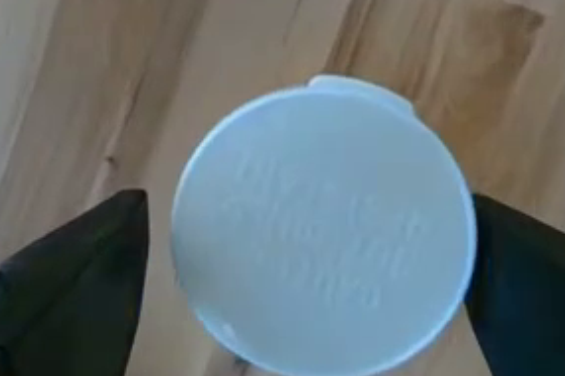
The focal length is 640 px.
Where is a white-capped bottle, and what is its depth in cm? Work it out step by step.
Location: (322, 232)
Endpoints: (261, 95), (383, 370)
Size in pixels = sqrt((383 - 261)^2 + (370 - 95)^2) = 301 px
Real size ≈ 4.3 cm
Distance = focal length * real size / size in pixels = 640 * 4.3 / 301 = 9.1 cm
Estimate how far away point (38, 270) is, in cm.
7.4
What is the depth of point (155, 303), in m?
0.18
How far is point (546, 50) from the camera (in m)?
0.16
